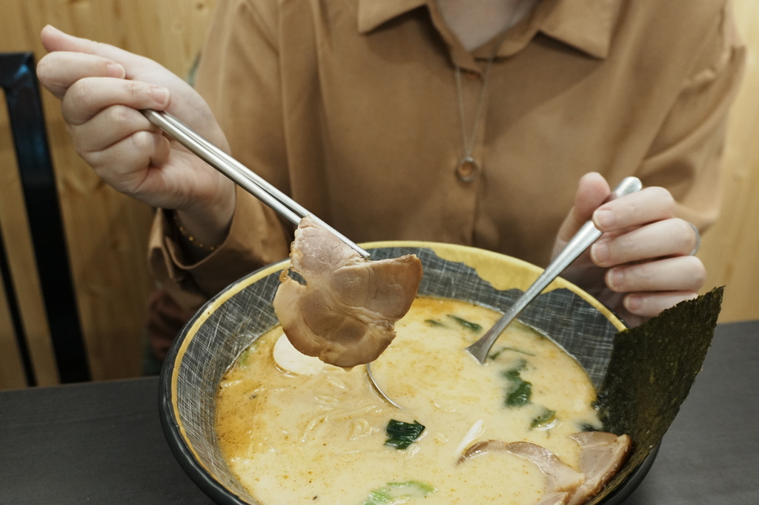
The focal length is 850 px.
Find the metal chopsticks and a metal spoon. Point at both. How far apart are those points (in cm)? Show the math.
Metal chopsticks: at (241, 173), depth ~ 39.4 cm
Metal spoon: at (537, 286), depth ~ 43.1 cm
Difference across the image ~ 15.5 cm
Depth difference = 43.1 - 39.4 = 3.7 cm
Straight-line distance = sqrt(difference across the image**2 + depth difference**2) = sqrt(15.5**2 + 3.7**2) = 15.9 cm
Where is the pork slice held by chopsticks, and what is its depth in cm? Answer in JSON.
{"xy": [342, 298], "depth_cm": 38.0}
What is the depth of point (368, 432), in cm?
38.6
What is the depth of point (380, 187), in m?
0.58
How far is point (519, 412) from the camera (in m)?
0.40
